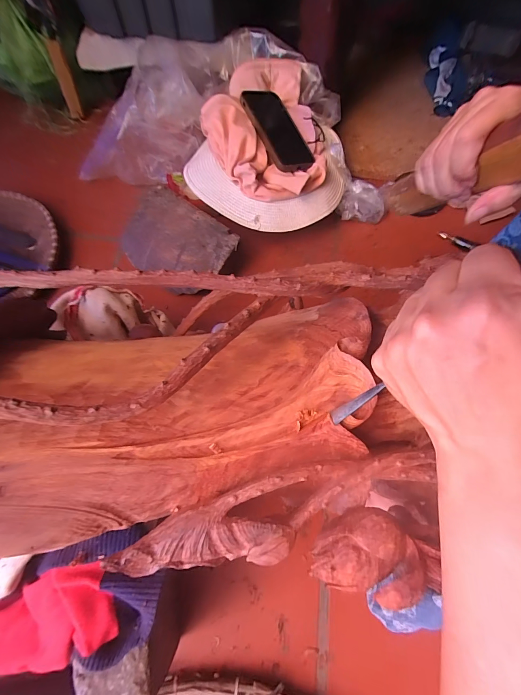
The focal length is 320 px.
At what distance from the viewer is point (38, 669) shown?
257mm

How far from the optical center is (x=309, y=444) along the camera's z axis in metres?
0.23

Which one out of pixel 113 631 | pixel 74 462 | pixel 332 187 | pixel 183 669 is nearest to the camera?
pixel 74 462

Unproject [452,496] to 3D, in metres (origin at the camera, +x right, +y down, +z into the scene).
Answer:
(0.098, 0.075, 0.160)

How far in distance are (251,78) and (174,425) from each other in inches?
26.05

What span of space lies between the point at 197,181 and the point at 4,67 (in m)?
0.49

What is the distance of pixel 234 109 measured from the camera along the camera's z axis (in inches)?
20.39

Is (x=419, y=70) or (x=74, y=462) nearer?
(x=74, y=462)

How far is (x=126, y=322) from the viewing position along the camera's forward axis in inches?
13.89

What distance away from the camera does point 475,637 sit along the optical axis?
0.14 metres

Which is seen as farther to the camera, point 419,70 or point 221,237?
point 419,70

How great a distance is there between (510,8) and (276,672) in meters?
1.54

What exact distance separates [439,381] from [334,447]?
4.08 inches

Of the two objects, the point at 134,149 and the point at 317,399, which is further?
the point at 134,149

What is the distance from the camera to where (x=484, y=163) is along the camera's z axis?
0.23 meters

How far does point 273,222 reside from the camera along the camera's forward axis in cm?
54.1

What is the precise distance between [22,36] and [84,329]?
0.69 metres

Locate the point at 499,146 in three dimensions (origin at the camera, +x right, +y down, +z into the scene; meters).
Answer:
(0.160, -0.134, 0.211)

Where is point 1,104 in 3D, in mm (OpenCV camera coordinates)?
(-573, -539, 699)

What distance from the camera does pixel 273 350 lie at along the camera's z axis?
252 millimetres

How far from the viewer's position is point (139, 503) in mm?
196

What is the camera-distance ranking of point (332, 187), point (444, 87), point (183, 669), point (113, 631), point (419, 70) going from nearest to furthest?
point (113, 631)
point (183, 669)
point (332, 187)
point (444, 87)
point (419, 70)

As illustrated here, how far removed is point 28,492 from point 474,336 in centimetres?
23.2
